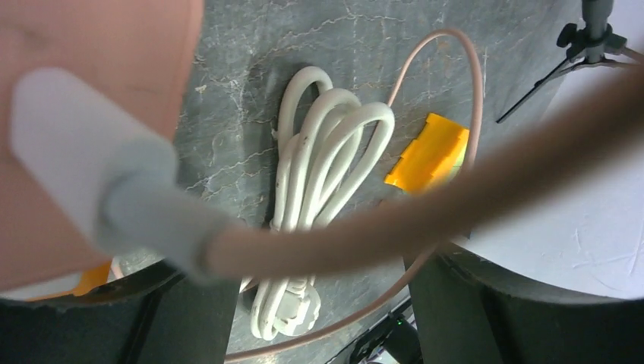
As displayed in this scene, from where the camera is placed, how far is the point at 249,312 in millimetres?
228

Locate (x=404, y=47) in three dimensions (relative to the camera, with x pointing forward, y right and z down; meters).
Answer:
(0.191, 0.045, -0.079)

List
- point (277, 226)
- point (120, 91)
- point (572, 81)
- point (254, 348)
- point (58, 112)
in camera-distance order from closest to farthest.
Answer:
point (58, 112), point (120, 91), point (277, 226), point (254, 348), point (572, 81)

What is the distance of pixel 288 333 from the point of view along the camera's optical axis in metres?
0.202

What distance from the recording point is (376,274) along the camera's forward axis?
1.275 feet

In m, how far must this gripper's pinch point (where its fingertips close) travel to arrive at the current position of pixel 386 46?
0.104

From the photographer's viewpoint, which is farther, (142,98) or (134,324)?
(142,98)

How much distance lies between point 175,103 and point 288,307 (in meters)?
0.129

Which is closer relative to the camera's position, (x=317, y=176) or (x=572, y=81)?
(x=317, y=176)

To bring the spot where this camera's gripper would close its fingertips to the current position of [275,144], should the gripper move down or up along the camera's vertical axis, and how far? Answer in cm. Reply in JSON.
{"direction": "up", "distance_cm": 3.7}

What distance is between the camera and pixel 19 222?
103 millimetres

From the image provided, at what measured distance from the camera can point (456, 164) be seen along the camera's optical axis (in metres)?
0.269

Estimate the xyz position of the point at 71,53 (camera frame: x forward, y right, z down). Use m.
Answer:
(0.090, -0.071, -0.036)

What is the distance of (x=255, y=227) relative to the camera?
18.4cm

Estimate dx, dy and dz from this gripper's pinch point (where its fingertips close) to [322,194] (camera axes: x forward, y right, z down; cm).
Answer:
(1.0, 0.0, -1.3)

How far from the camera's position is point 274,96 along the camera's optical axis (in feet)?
0.474

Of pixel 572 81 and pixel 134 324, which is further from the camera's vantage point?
pixel 572 81

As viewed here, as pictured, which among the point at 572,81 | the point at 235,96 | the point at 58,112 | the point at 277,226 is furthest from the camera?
the point at 572,81

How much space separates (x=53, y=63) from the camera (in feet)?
0.291

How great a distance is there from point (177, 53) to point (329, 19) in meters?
0.068

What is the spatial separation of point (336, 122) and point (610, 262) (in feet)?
2.317

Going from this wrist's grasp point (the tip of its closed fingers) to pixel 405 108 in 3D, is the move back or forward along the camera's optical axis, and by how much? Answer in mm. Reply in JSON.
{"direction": "forward", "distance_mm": 80}

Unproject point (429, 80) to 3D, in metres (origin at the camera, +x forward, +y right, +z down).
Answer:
(0.233, 0.073, -0.073)

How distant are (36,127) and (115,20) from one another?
0.119 ft

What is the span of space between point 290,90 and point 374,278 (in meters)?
0.300

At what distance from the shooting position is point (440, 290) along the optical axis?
98mm

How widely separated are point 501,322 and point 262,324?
16.2 cm
